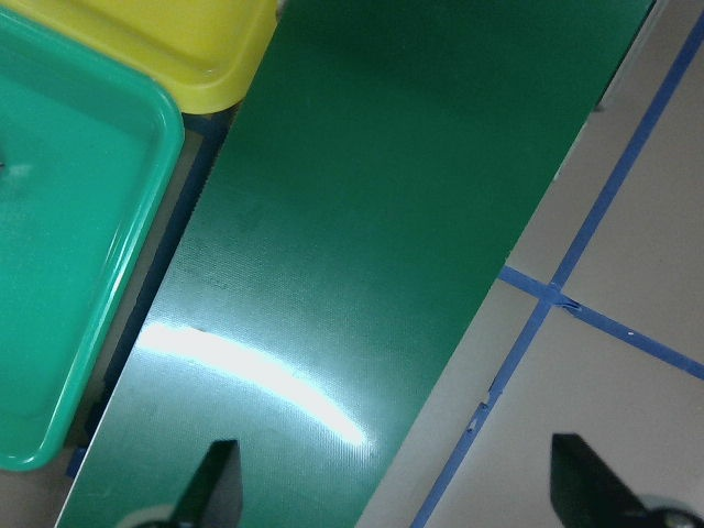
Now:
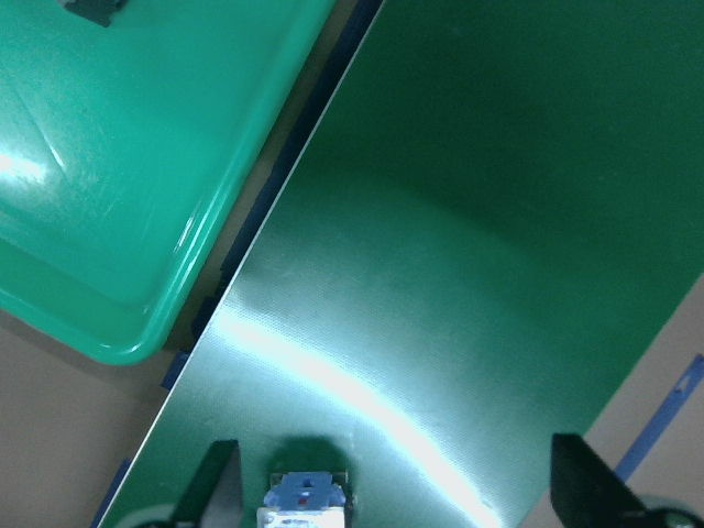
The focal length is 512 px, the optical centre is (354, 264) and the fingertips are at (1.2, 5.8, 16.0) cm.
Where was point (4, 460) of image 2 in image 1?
out of view
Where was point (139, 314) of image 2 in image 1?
[39, 421]
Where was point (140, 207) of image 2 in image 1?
[26, 344]
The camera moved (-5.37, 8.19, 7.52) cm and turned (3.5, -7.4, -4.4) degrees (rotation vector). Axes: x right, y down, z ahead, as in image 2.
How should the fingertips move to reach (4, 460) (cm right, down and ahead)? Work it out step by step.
In image 1: out of view, so can't triangulate
Depth by eye ≈ 29.4 cm
Right of the camera ≈ -20.2 cm
Down from the camera ≈ 11.4 cm
From the fingertips = (right, down, depth) − fingertips = (-20.2, 11.4, 29.4) − (1.2, 5.8, 16.0) = (-21.4, 5.6, 13.4) cm
Between the fingers? no
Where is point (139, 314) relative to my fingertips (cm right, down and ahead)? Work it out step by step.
In image 1: (39, 421)
Lens distortion: small
Without the rotation = (39, 421) rotated by (-3.5, 7.4, 4.4) degrees = (108, 423)
Parallax in y = 423 − 314 = 109 px
Pixels from centre = 423 − 264 = 159 px
Depth = (focal length × move down − pixels from centre × move ahead) ÷ parallax = (512 × 8.19 − 159 × 7.52) ÷ 109 = (4193.28 − 1195.68) ÷ 109 = 2997.6 ÷ 109 = 27.5 cm
Right of the camera = (x − centre x) × depth ÷ focal length = (139 − 354) × 27.5 ÷ 512 = -11.5 cm
Down from the camera = (y − centre y) × depth ÷ focal length = (314 − 264) × 27.5 ÷ 512 = 2.7 cm
From the fingertips = (right, down, depth) − fingertips = (-11.5, 2.7, 27.5) − (1.2, 5.8, 16.0) = (-12.7, -3.1, 11.5) cm
Between the fingers? no
